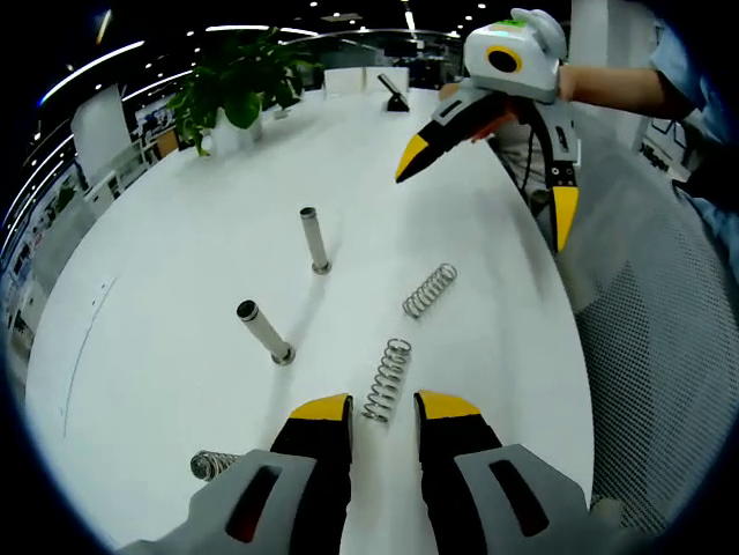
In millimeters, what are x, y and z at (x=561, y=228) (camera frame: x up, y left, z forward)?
(37, -130, 136)

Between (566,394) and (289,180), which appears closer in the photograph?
(566,394)

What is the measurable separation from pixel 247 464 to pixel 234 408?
99 millimetres

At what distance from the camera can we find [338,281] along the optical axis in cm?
19.7

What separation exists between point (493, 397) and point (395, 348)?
75 millimetres

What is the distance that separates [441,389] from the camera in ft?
0.461

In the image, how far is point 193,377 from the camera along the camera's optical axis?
0.138 metres

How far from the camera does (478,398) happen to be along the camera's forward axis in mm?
135

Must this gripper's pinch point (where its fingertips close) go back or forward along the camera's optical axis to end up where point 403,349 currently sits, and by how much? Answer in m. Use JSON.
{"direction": "forward", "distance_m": 0.043}

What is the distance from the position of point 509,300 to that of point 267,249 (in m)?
0.228

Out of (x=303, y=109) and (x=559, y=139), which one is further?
(x=303, y=109)

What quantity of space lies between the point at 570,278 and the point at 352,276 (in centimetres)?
22.1

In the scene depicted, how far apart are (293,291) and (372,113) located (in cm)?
64.0

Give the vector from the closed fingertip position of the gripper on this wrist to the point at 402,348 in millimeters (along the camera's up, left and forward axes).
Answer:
(13, -12, 43)

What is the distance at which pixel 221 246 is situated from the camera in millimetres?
229

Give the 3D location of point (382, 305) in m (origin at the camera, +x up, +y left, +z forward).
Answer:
(-0.019, -0.002, 0.182)

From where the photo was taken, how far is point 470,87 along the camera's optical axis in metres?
0.164

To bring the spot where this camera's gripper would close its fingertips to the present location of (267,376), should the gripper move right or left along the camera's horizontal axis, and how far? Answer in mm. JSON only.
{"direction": "left", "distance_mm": 80}

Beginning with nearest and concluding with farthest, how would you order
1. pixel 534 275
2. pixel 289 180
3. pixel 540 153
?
pixel 534 275
pixel 289 180
pixel 540 153

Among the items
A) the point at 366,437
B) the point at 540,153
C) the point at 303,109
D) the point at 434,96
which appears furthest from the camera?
the point at 434,96

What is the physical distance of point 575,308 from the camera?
0.184m

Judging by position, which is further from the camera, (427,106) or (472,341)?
(427,106)

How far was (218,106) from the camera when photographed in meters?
0.332

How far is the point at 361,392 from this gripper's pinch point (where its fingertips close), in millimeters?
31

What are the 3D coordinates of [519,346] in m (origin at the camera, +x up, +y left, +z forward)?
(-0.049, -0.103, 0.156)

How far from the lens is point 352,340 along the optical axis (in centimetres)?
16.4

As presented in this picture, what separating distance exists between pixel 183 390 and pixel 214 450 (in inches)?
2.20
